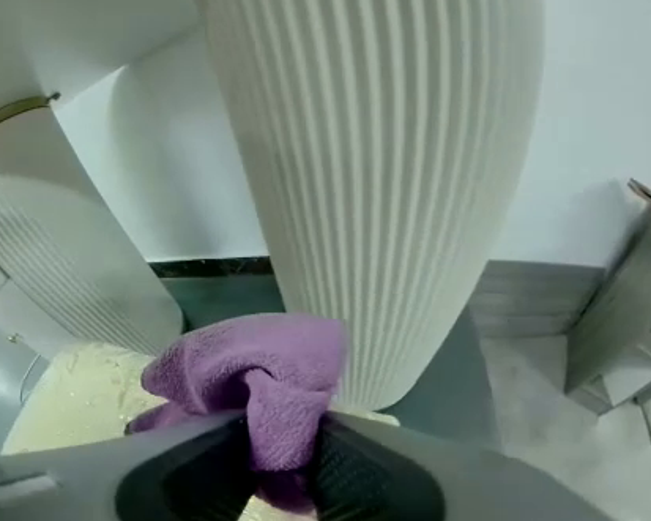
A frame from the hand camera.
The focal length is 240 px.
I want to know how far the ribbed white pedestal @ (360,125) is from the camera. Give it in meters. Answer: 0.125 metres
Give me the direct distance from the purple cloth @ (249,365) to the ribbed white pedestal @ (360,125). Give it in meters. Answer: 0.133 metres
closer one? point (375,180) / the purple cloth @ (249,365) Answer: The purple cloth @ (249,365)
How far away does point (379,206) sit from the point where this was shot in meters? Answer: 0.158 metres
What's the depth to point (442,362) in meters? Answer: 0.555 metres
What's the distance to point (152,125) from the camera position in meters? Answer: 0.492 metres
